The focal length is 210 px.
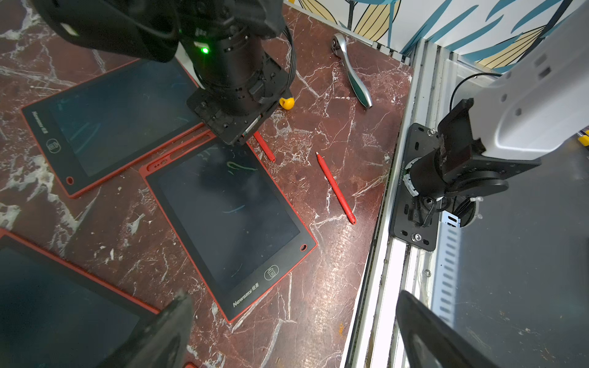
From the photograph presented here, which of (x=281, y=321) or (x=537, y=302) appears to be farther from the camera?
(x=537, y=302)

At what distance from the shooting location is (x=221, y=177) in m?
0.29

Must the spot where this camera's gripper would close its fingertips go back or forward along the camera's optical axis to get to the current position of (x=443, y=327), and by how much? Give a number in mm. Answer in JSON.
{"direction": "back", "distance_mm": 25}

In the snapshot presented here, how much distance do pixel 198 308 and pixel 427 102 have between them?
0.50 metres

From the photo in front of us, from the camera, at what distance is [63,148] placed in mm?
271

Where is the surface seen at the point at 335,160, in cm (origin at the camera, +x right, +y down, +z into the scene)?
(6.8, -3.5, 33.6)

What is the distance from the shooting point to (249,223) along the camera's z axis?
0.930 feet

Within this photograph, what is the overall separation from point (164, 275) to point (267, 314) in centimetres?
13.5

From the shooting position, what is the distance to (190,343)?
23.9 centimetres

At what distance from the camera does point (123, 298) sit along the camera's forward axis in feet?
0.78

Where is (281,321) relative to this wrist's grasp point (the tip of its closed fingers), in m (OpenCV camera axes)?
(-0.015, 0.114, 0.165)

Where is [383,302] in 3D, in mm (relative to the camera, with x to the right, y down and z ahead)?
(125, 156, 286)

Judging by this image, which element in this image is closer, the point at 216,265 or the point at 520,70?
the point at 520,70

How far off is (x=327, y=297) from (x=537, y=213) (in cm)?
40.2

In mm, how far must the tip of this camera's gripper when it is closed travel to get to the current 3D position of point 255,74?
156

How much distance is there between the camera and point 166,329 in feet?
0.25

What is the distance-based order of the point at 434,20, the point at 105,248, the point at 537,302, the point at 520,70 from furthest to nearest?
the point at 434,20, the point at 537,302, the point at 105,248, the point at 520,70

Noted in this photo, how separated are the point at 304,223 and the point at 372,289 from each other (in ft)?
0.42

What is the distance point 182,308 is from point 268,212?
20.6 cm

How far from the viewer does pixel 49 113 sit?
11.07 inches

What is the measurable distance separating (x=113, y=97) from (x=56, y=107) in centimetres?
6.9

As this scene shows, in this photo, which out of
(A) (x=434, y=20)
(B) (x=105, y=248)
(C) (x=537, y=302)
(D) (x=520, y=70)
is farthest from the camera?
(A) (x=434, y=20)

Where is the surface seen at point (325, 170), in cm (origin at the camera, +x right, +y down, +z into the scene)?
(5.0, -1.8, 32.4)

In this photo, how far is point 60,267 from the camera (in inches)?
9.27

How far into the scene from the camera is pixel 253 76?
169mm

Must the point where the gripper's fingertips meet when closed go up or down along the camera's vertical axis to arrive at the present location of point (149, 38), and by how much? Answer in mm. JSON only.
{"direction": "up", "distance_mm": 135}
